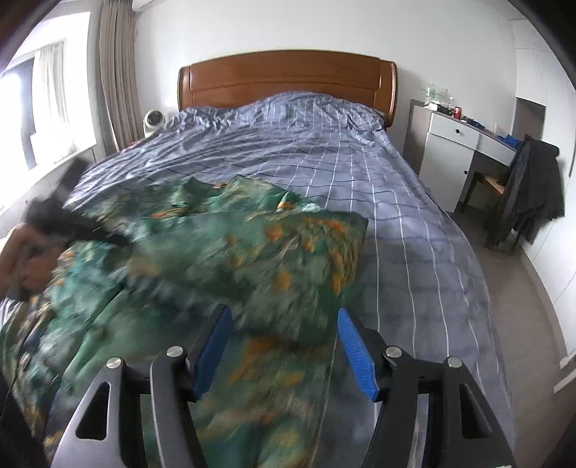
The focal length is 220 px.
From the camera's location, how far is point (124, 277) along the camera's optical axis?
0.824 ft

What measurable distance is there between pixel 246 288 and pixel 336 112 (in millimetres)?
1320

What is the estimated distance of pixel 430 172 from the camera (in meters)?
1.275

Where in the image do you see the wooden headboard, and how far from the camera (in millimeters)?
(288,77), 1351 millimeters

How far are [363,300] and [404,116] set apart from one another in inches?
75.93

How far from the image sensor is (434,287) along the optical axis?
0.851ft

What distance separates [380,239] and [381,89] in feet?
5.339

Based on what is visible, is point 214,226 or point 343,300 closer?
point 343,300

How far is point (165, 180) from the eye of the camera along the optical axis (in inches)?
21.93

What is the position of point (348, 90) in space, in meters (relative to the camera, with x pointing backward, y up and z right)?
(-1.325, 1.207, 0.489)

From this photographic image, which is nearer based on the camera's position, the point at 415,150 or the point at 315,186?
the point at 315,186

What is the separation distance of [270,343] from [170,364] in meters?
0.153

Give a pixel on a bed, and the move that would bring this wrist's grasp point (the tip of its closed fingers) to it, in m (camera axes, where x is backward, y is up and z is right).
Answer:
[360, 172], offset (-0.466, 0.258, 0.221)

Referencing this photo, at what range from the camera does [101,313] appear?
204 mm

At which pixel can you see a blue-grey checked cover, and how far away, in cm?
(324, 151), 75.5 cm

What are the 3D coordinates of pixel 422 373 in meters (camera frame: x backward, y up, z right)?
(-0.060, -0.047, 0.051)

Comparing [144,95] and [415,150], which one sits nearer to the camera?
[415,150]

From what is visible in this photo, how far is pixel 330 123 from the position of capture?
1133mm

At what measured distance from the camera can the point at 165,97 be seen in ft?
5.766

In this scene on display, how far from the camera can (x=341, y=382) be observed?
184 mm
